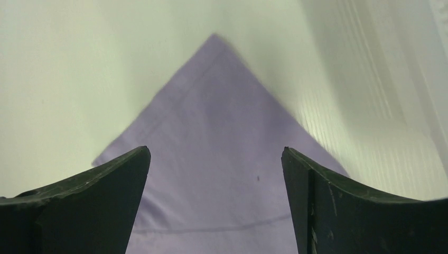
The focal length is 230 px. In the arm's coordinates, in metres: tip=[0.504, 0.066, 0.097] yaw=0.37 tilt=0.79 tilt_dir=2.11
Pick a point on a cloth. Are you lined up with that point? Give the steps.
Cloth: pixel (215, 128)
Spot straight below the gripper: (229, 136)
Error right in the image ≈ -0.014 m
Error up in the image ≈ 0.008 m
Image right, in the arm's axes = (cos(yaw), sin(yaw)) = (cos(0.37), sin(0.37)) = (0.932, 0.362)
Image up, in the arm's axes = (-sin(yaw), cos(yaw)) = (-0.362, 0.932)
Move = error right × image right + error up × image up = -0.014 × (0.932, 0.362) + 0.008 × (-0.362, 0.932) = (-0.016, 0.002) m
Goal = tip + move = (0.504, 0.066) + (-0.016, 0.002) = (0.488, 0.068) m
Length of the move = √((-0.016)² + 0.002²) = 0.016 m
Lined up (within 0.02 m)? 0.016 < 0.02, so yes
